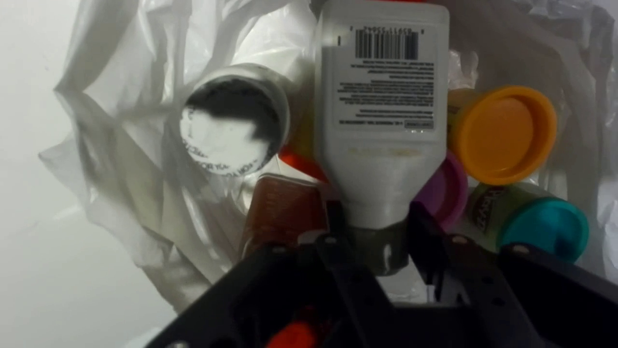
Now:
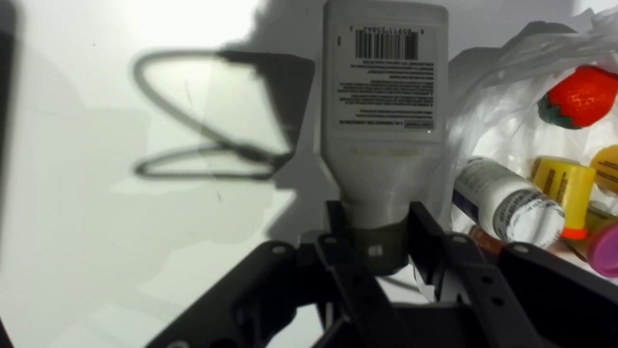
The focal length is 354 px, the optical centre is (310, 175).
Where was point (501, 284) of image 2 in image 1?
on the gripper
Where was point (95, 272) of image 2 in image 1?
out of view
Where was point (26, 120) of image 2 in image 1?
out of view
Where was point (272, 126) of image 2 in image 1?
out of view
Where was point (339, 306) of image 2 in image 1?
on the gripper
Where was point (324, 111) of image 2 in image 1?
moved
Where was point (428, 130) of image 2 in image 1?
moved
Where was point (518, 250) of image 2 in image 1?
on the gripper
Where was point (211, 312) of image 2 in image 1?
on the gripper
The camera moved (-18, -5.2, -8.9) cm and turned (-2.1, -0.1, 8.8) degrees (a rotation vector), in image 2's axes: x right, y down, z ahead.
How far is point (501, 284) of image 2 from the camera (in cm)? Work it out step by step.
Same point in image 1: it moves with the camera, so can't triangulate
Depth ≈ 9.5 cm
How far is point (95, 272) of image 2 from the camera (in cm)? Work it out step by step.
Same point in image 1: out of view, so can't triangulate
Depth ≈ 29.6 cm
